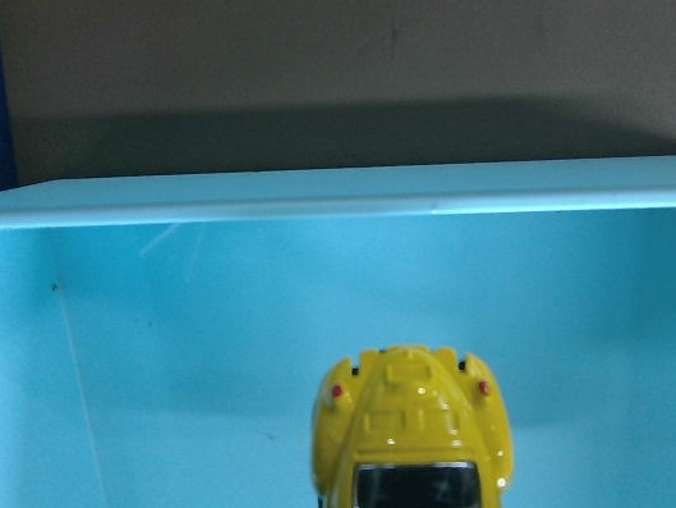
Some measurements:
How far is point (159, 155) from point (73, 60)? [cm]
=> ~5 cm
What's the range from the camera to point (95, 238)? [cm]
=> ~27 cm
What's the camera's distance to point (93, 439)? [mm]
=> ~303 mm
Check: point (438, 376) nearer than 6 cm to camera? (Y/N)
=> N
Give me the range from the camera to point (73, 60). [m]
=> ~0.25 m
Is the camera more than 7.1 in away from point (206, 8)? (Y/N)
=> Y
